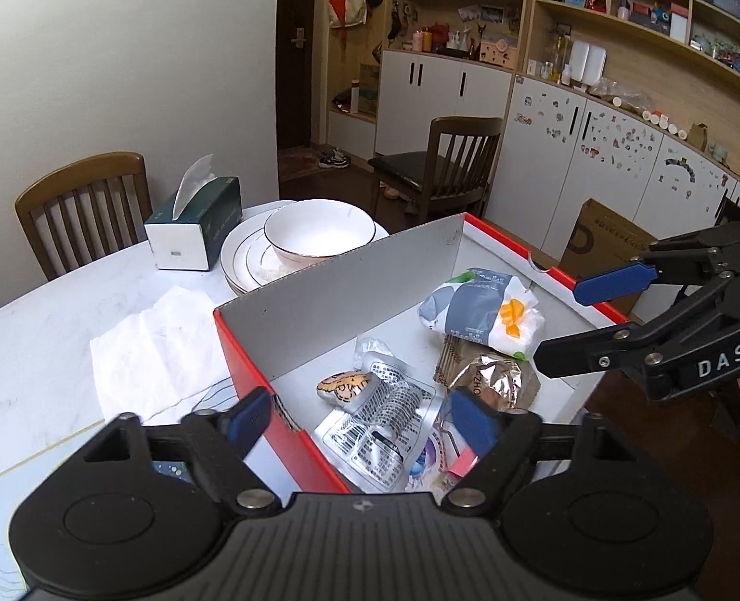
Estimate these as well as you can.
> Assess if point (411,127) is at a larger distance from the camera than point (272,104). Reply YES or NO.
YES
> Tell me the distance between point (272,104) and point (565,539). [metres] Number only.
1.338
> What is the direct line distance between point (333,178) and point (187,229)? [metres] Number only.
2.303
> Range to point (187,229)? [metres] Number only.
0.394
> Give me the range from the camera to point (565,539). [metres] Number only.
0.043
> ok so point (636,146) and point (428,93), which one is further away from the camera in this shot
point (428,93)
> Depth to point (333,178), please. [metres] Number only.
2.549
